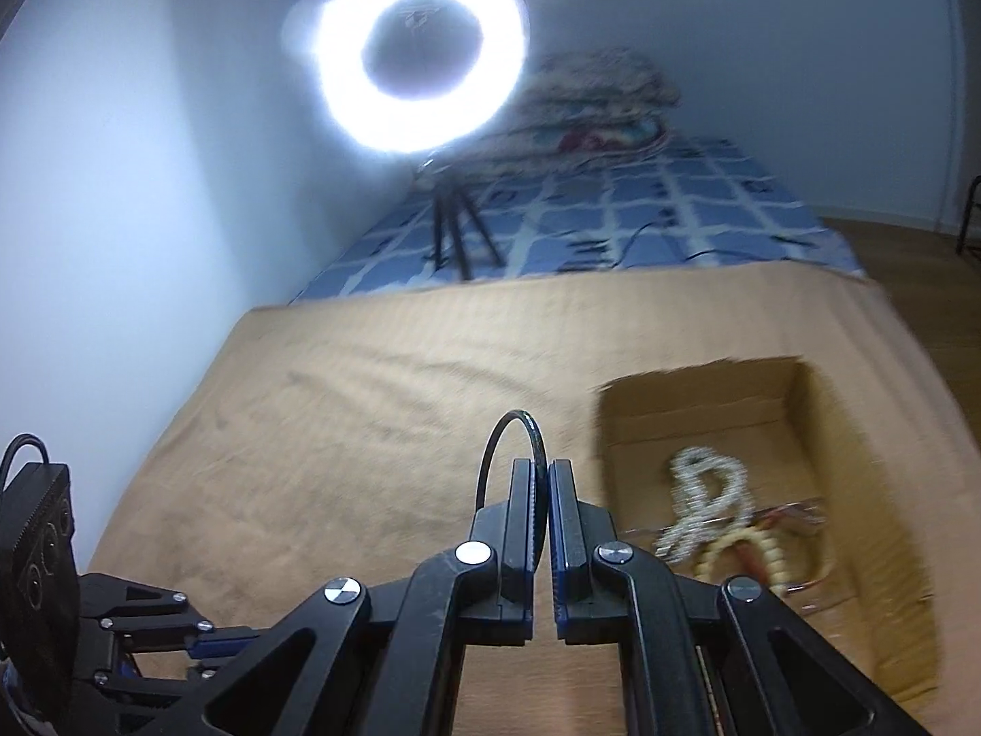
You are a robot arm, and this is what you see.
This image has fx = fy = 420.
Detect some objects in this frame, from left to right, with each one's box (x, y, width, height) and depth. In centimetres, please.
1. bed: [295, 136, 567, 165]; 72.8 cm
2. black tripod: [433, 167, 72, 114]; 53.3 cm
3. folded floral blanket: [442, 48, 238, 133]; 90.7 cm
4. cardboard box: [598, 358, 340, 354]; 27.9 cm
5. white cable: [654, 447, 101, 116]; 23.3 cm

